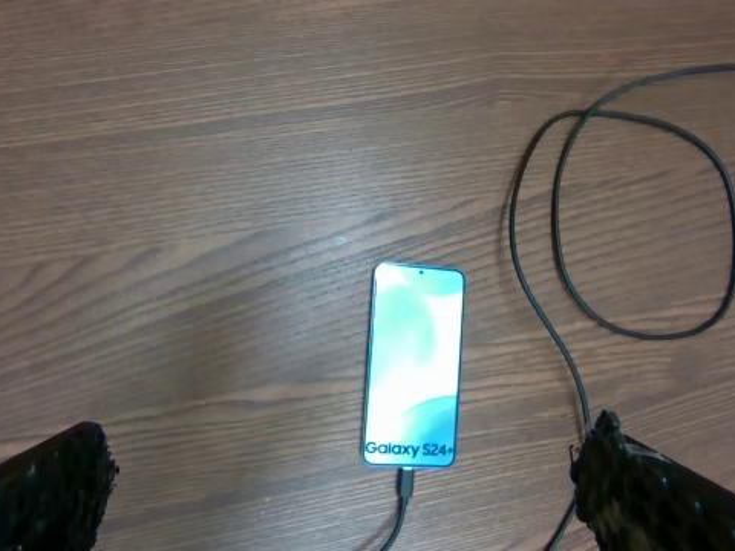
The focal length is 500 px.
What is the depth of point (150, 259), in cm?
37.7
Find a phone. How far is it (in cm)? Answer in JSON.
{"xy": [411, 406], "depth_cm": 39.1}
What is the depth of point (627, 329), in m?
0.433
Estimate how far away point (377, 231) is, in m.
0.406
